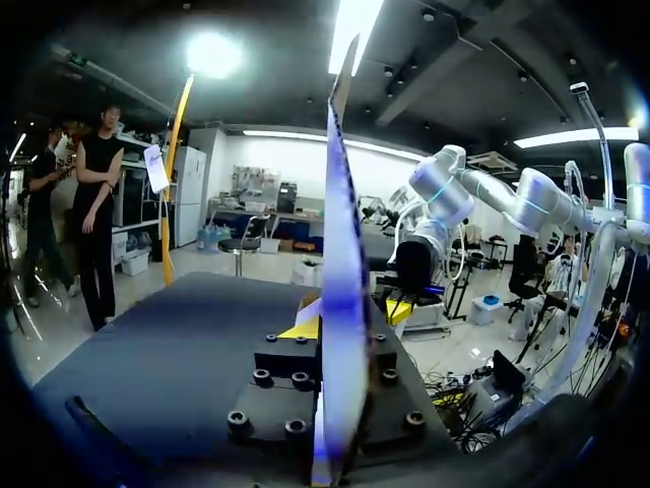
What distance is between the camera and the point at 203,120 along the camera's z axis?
3987 mm

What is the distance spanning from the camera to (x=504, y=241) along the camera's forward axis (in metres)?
5.007

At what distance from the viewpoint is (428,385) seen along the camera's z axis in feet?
3.485

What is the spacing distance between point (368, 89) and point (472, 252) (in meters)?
3.357

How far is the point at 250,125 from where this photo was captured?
4184 millimetres

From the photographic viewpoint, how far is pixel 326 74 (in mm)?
2813

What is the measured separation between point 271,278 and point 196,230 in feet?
7.858

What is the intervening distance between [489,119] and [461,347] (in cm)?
410.2

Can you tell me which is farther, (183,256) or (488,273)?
(488,273)

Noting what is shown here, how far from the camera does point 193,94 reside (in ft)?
9.832

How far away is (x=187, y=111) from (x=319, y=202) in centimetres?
397.6

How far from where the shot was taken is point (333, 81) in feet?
9.955

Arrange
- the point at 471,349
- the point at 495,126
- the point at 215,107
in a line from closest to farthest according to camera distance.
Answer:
1. the point at 471,349
2. the point at 495,126
3. the point at 215,107

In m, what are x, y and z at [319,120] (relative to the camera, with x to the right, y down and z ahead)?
(-0.164, -2.644, 4.277)

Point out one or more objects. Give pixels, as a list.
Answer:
- cardboard (339, 255)

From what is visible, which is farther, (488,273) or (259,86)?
(488,273)

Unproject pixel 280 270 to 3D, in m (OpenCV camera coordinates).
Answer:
(-0.687, 0.477, 3.142)

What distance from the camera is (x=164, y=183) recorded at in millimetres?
776
